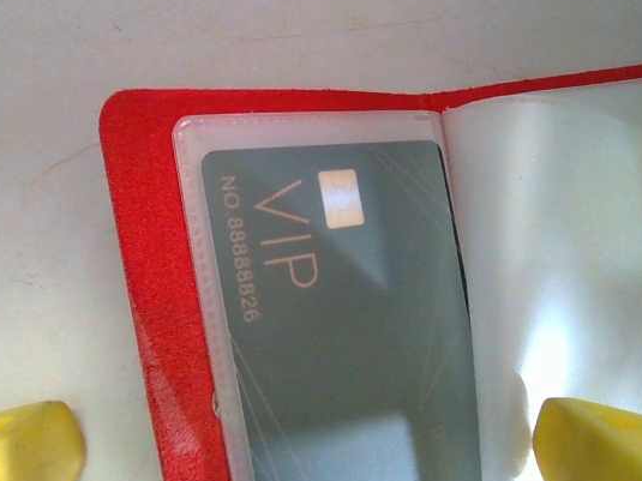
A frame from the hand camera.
in-plane offset from the gripper axis to the dark grey VIP card located at (x=335, y=242) = right: 1 centimetre, then up: 3 centimetres
distance camera to the dark grey VIP card located at (x=335, y=242) = 10 centimetres
